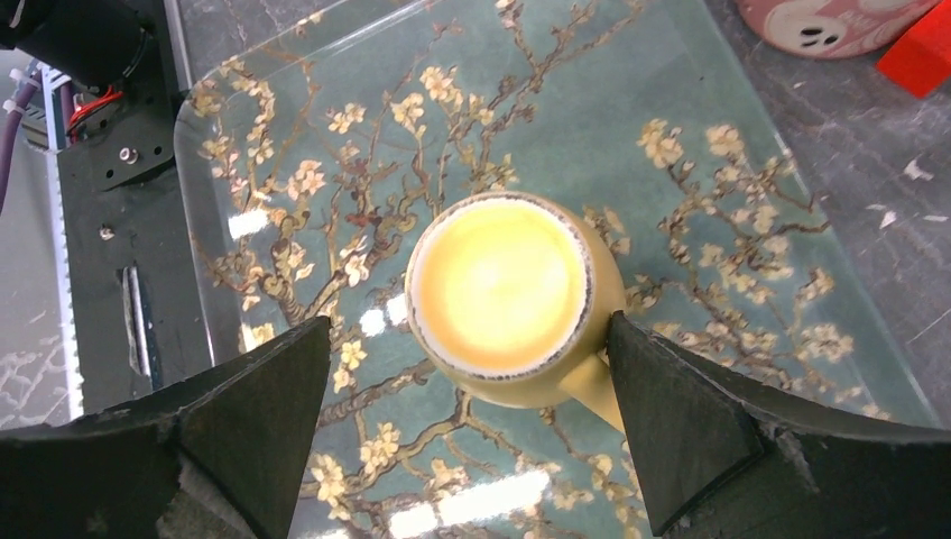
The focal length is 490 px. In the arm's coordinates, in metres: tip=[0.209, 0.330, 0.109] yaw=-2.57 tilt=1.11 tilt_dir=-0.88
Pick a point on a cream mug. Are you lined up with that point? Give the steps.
Cream mug: at (513, 275)
Where the gripper would land if lowered vertically: (467, 325)
Error right in the image ≈ 0.016 m
Error up in the image ≈ 0.014 m
Image right, in the arm's axes = (cos(yaw), sin(yaw)) = (cos(-2.57), sin(-2.57)) = (-0.841, -0.541)
Image up, in the arm's axes = (-sin(yaw), cos(yaw)) = (0.541, -0.841)
Move = error right * image right + error up * image up = 0.016 * (-0.841, -0.541) + 0.014 * (0.541, -0.841) = (-0.006, -0.020) m
Goal = tip + move = (0.209, 0.330) + (-0.006, -0.020) = (0.203, 0.310) m
Distance to move = sqrt((-0.006)^2 + (-0.020)^2) = 0.021 m
Lined up (within 0.02 m)? 0.021 >= 0.02, so no
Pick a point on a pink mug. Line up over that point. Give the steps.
Pink mug: at (820, 28)
Where the gripper would land if lowered vertically: (467, 325)
Error right in the image ≈ 0.142 m
Error up in the image ≈ 0.134 m
Image right, in the arm's axes = (cos(yaw), sin(yaw)) = (cos(-2.57), sin(-2.57)) = (-0.841, -0.541)
Image up, in the arm's axes = (-sin(yaw), cos(yaw)) = (0.541, -0.841)
Move = error right * image right + error up * image up = 0.142 * (-0.841, -0.541) + 0.134 * (0.541, -0.841) = (-0.047, -0.190) m
Goal = tip + move = (0.209, 0.330) + (-0.047, -0.190) = (0.162, 0.140) m
Distance to move = sqrt((-0.047)^2 + (-0.190)^2) = 0.196 m
Lined up before the move (within 0.02 m)? 0.196 >= 0.02, so no
